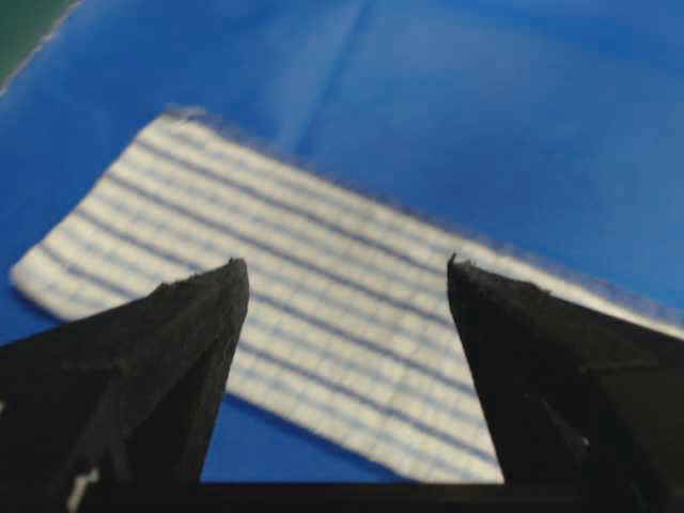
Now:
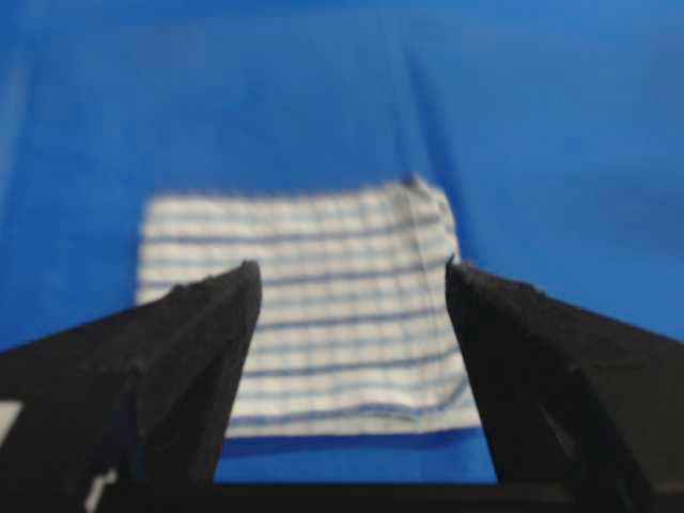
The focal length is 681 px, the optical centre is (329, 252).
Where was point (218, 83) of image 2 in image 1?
[548, 120]
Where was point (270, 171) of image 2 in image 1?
[583, 241]
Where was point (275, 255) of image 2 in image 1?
hidden
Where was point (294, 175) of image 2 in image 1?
[608, 257]
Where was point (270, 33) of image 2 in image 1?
[617, 88]
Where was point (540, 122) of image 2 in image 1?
out of view
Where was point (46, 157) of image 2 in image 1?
[348, 124]
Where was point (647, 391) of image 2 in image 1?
on the gripper
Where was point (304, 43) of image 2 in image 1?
[651, 114]
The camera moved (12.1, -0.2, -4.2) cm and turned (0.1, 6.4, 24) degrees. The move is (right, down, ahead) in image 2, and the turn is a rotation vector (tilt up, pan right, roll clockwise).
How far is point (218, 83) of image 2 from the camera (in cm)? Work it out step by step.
Match in image 1: (548, 120)
Lens distortion: small
With the camera's turn undone = (548, 120) rotated by (-0.1, -6.4, -24) degrees = (399, 64)
Shift in x = 399 − 218 = 181 px
Pixels from centre = 399 − 329 = 70 px
Depth = (focal length × move right − pixels from centre × move ahead) ÷ shift = (681 × 12.1 − 70 × (-4.2)) ÷ 181 = (8240.1 − (-294)) ÷ 181 = 8534.1 ÷ 181 = 47.1 cm
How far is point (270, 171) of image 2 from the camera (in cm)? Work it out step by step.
Match in image 1: (583, 241)
Lens distortion: small
With the camera's turn undone = (583, 241) rotated by (-0.1, -6.4, -24) degrees = (477, 159)
Shift in x = 477 − 270 = 207 px
Pixels from centre = 477 − 329 = 148 px
Depth = (focal length × move right − pixels from centre × move ahead) ÷ shift = (681 × 12.1 − 148 × (-4.2)) ÷ 207 = (8240.1 − (-621.6)) ÷ 207 = 8861.7 ÷ 207 = 42.8 cm
